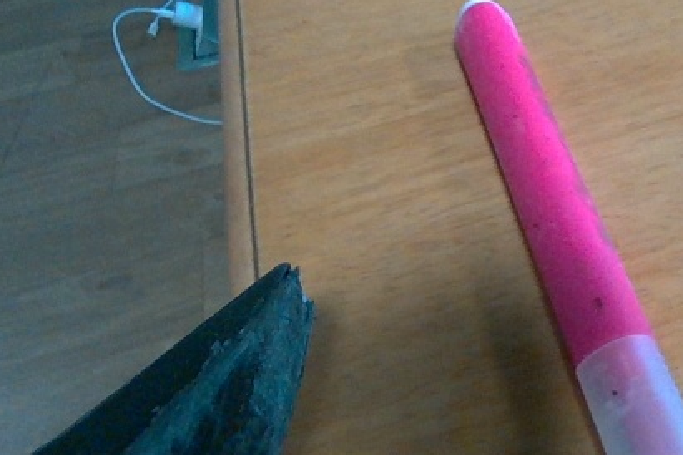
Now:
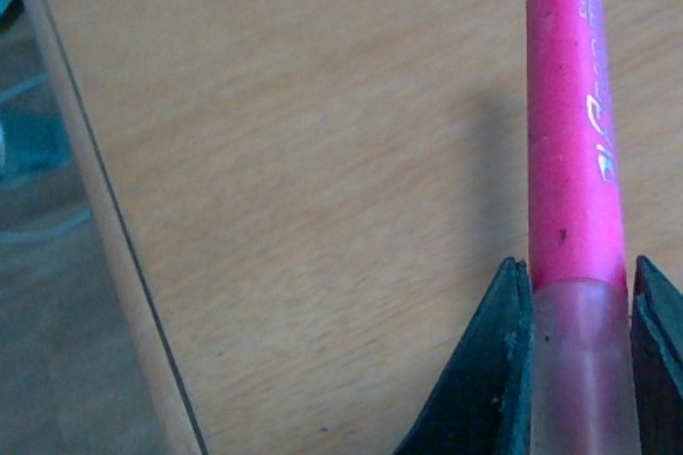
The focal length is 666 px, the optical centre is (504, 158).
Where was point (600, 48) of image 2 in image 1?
moved
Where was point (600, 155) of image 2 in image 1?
moved
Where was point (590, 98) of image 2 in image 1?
moved
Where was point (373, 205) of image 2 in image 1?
hidden
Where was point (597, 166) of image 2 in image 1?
moved
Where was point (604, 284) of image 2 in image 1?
moved
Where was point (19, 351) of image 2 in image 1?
[182, 230]
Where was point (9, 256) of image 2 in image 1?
[188, 135]
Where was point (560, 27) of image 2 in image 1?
moved
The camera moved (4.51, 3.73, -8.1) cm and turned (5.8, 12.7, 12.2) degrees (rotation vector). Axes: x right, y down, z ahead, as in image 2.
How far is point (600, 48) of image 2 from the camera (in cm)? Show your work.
Same point in image 1: it moved, so can't triangulate
Depth by eye ≈ 13.3 cm
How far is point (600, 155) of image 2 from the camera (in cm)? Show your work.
Same point in image 1: it moved, so can't triangulate
Depth by eye ≈ 11.5 cm
